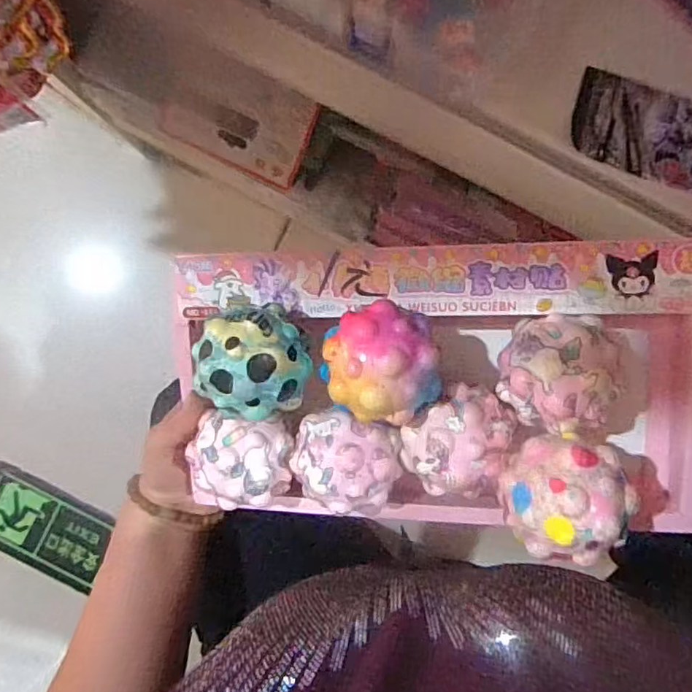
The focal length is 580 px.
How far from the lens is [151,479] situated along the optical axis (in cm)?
40.1

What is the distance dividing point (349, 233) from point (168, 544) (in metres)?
0.45

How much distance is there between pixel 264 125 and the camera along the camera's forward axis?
2.098ft

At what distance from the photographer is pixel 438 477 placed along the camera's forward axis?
31.8cm

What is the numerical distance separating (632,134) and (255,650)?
39.9 centimetres

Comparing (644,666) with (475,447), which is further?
(475,447)

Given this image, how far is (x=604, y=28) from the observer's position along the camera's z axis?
0.40m

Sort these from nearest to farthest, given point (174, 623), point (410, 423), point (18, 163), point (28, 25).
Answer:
point (410, 423), point (174, 623), point (28, 25), point (18, 163)

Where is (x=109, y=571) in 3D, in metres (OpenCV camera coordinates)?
(-0.163, 0.155, 0.398)

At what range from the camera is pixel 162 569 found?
39.9 centimetres

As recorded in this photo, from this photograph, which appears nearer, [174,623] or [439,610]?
[439,610]

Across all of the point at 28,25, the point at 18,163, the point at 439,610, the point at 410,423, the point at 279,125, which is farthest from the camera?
the point at 18,163

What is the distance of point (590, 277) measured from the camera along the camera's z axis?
1.040ft

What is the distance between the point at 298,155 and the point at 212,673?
1.758 ft

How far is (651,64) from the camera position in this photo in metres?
0.40

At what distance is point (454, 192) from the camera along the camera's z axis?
570 mm

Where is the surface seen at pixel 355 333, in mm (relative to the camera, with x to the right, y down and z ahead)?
(5, -7, 299)

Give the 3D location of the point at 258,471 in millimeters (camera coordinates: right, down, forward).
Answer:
(-50, 73, 334)

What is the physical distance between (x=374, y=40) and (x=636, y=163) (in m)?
0.20

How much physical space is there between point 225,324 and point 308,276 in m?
0.06

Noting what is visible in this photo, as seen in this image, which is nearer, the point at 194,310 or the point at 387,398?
the point at 387,398

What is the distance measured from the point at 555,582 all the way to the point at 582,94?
31.5cm

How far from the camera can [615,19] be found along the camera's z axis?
396 mm
